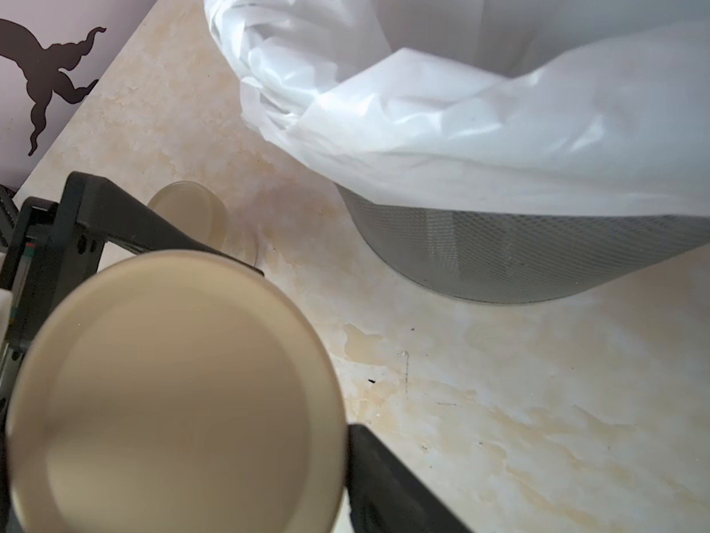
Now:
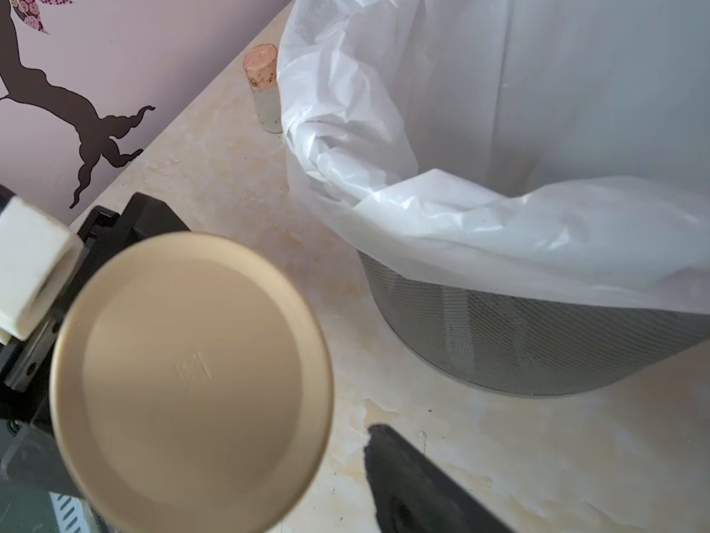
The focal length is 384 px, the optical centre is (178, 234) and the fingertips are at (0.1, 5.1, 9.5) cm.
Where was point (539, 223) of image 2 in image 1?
[555, 112]
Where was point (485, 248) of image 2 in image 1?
[476, 160]
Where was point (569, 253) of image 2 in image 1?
[602, 155]
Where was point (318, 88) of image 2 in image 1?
out of view
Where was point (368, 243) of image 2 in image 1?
[327, 165]
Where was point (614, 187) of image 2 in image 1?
[659, 40]
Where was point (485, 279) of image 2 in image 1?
[476, 198]
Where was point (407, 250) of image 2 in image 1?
[371, 170]
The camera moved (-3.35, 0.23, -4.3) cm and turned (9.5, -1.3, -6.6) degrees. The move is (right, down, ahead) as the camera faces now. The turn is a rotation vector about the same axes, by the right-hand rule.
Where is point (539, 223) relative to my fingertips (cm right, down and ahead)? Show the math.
Match in image 1: (555, 112)
Lens distortion: small
Without the rotation = (555, 112) rotated by (-9.5, 1.3, 6.6) degrees = (569, 221)
Parallax in x = 569 - 539 = 30 px
Pixels from centre = 569 - 178 = 391 px
Depth = (focal length · move right - pixels from centre · move ahead) / parallax = (384 · (-3.35) - 391 · (-4.3)) / 30 = (-1286.4 - (-1681.3)) / 30 = 394.9 / 30 = 13.2 cm
Right of the camera = (x - centre x) · depth / focal length = (539 - 178) · 13.2 / 384 = 12.4 cm
Down from the camera = (y - centre y) · depth / focal length = (223 - 234) · 13.2 / 384 = -0.4 cm
Offset = (right, down, depth) - fingertips = (12.4, -0.4, 13.2) - (0.1, 5.1, 9.5) = (12.3, -5.5, 3.7) cm
If I closed now, would that point be between the fingertips? no
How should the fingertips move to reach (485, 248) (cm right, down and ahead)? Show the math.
Match in image 1: (476, 160)
Lens distortion: small, but non-square pixels can throw off triangulation
Estimated depth ≈ 13.6 cm
Right of the camera = (x - centre x) · depth / focal length = (485 - 178) · 13.6 / 384 = 10.9 cm
Down from the camera = (y - centre y) · depth / focal length = (248 - 234) · 13.6 / 384 = 0.5 cm
Offset = (right, down, depth) - fingertips = (10.9, 0.5, 13.6) - (0.1, 5.1, 9.5) = (10.8, -4.6, 4.1) cm
If I closed now, would that point be between the fingertips? no
